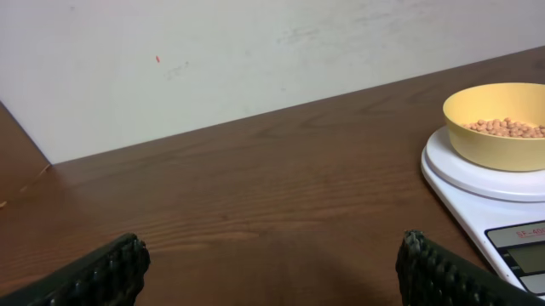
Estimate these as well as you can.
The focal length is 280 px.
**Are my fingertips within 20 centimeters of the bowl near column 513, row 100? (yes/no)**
no

